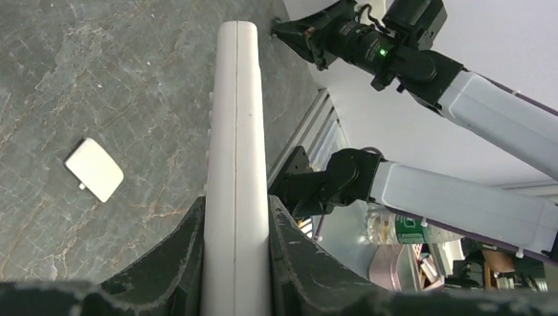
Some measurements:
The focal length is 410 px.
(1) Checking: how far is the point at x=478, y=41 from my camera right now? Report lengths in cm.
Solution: 71.2
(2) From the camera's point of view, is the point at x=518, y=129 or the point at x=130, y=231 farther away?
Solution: point at x=518, y=129
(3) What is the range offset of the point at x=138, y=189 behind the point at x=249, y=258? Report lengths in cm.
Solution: 28.2
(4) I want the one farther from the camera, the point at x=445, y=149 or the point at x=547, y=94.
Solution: point at x=445, y=149
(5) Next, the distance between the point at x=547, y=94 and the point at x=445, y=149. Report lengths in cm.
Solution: 19.3
